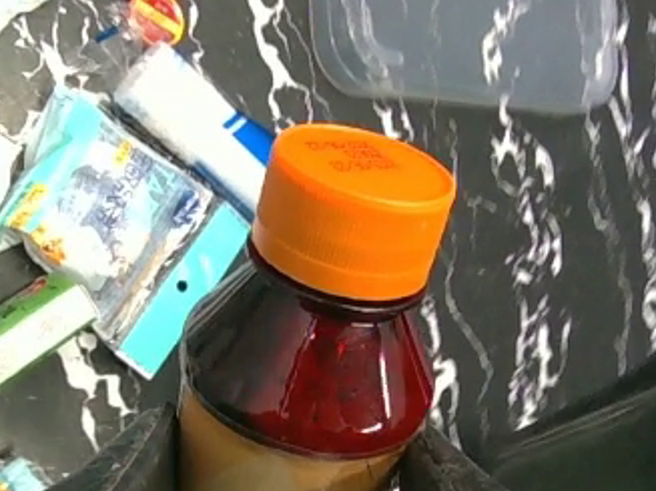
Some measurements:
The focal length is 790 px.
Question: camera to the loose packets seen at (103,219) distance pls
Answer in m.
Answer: The loose packets seen at (103,219) sit 0.294 meters from the camera.

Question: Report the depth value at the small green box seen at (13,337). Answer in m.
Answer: The camera depth at the small green box seen at (13,337) is 0.257 meters.

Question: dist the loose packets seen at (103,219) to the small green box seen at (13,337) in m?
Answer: The distance from the loose packets seen at (103,219) to the small green box seen at (13,337) is 0.059 meters.

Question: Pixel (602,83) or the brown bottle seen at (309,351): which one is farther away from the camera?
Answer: Of pixel (602,83) and the brown bottle seen at (309,351), the one with the larger depth is pixel (602,83).

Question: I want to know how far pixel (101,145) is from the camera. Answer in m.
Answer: The distance between the lens and pixel (101,145) is 0.300 meters.

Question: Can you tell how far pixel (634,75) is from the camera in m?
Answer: The picture puts pixel (634,75) at a depth of 0.554 meters.

